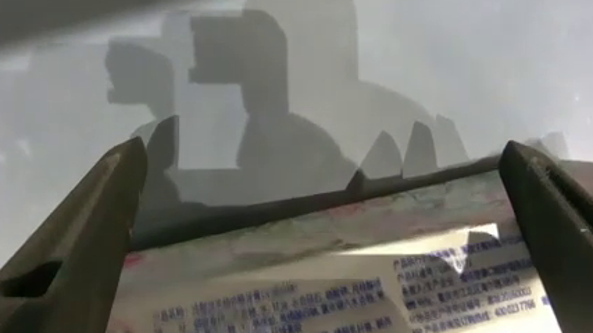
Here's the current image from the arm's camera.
Distance of the spot at (29, 203) relative to the spot at (14, 275)? (Unit: millimetres) Just the number.
Answer:
97
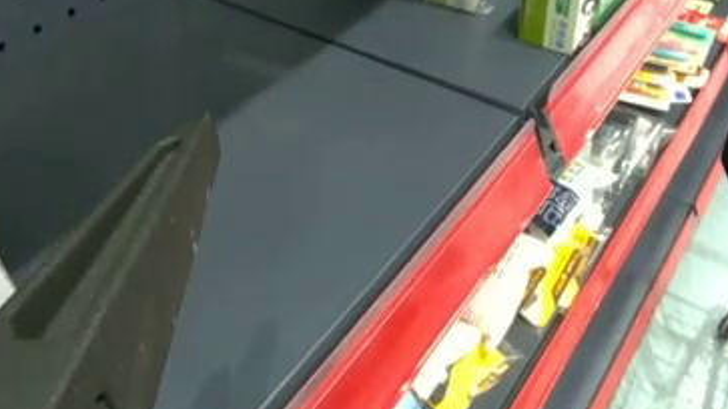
Distance of the spot at (596, 383) relative to the spot at (257, 193)? (Unit: millimetres) Just the number.
Answer:
923
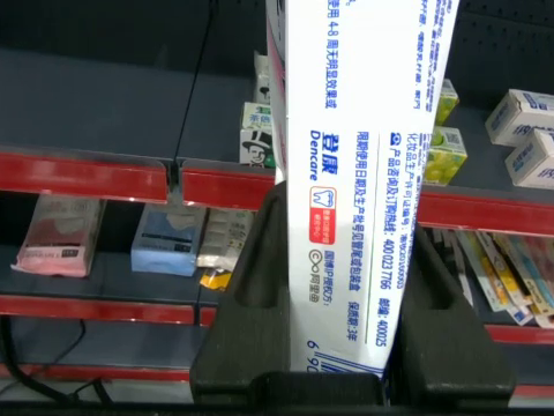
Distance of the spot at (66, 386) relative to the spot at (180, 177)? (Unit: millimetres) Just the number.
Answer:
982
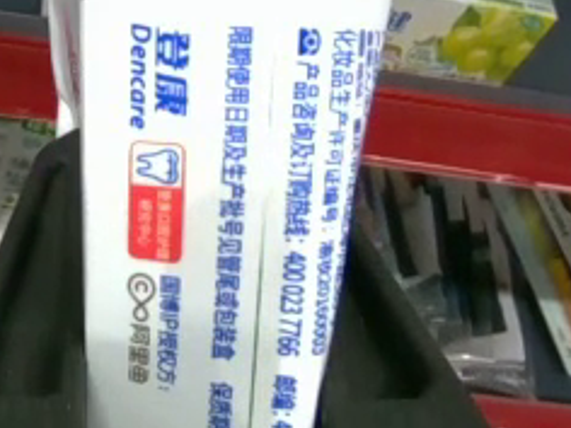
Distance of the spot at (523, 412) relative to the spot at (523, 371)? (Unit: millimetres) Just the number.
Answer:
39
